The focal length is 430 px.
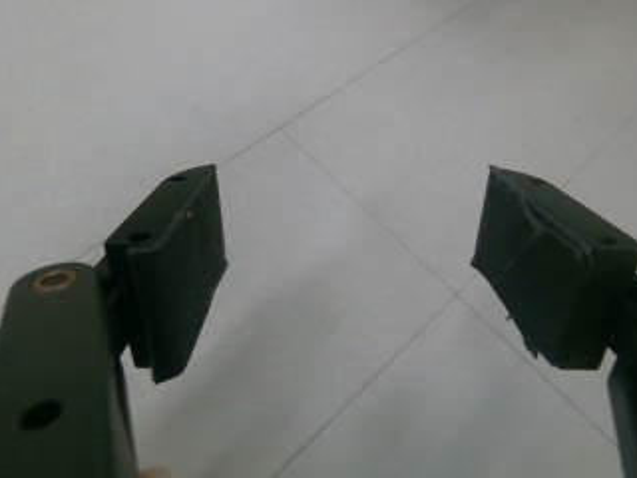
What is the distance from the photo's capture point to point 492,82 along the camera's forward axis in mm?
188

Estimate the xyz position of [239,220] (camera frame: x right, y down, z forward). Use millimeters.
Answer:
(-28, -7, 153)

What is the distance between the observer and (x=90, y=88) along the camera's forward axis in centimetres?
17.7

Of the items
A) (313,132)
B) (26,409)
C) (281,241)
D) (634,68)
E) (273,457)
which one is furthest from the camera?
(634,68)

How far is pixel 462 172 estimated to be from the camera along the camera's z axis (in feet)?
0.54

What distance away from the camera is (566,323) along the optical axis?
0.261 ft

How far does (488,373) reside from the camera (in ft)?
0.43

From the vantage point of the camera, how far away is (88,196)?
0.505 ft

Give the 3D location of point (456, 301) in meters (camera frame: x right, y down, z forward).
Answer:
(0.046, 0.021, 0.142)

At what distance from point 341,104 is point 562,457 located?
0.475 feet

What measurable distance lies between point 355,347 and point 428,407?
0.03 m

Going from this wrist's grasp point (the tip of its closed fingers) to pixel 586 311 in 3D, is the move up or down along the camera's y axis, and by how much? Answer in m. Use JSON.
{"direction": "down", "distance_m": 0.018}

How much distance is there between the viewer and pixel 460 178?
0.540ft

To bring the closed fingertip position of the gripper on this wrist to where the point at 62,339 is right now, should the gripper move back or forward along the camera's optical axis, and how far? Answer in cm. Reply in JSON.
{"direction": "back", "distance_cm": 4.5}

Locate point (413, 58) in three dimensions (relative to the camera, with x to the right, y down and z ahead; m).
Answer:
(0.042, -0.081, 0.192)

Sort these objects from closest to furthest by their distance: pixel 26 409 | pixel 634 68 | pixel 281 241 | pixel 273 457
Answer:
pixel 26 409 < pixel 273 457 < pixel 281 241 < pixel 634 68

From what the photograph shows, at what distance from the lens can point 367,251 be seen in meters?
0.15

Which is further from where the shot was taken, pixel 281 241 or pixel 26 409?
pixel 281 241

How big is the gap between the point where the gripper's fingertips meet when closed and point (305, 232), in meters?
0.04

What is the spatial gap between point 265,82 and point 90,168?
7.7cm

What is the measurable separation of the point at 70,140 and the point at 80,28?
0.06 meters

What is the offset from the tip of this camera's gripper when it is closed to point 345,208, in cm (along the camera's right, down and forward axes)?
(0.4, -0.7, 4.9)

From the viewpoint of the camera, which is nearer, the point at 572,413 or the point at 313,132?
the point at 572,413

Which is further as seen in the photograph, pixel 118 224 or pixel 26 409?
pixel 118 224

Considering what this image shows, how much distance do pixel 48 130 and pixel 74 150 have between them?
0.59 inches

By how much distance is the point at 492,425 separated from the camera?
0.12m

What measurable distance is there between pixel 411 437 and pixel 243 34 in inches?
6.94
